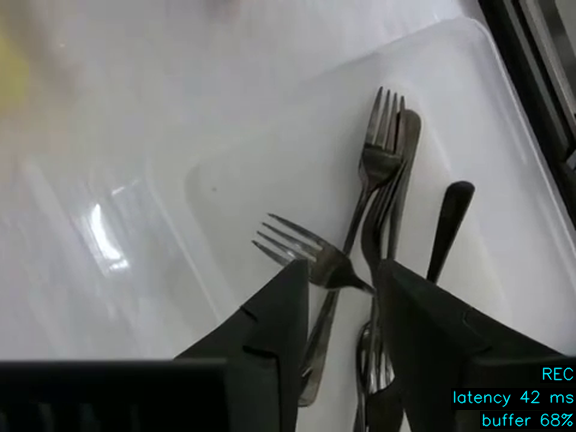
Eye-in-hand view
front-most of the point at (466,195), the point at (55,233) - the point at (55,233)
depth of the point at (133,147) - 23 centimetres
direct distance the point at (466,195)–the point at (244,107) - 16 centimetres
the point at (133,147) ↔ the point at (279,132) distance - 8 centimetres
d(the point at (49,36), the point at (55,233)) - 11 centimetres
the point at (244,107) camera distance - 24 centimetres
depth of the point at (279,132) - 24 centimetres
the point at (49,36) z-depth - 22 centimetres
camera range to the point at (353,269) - 24 centimetres
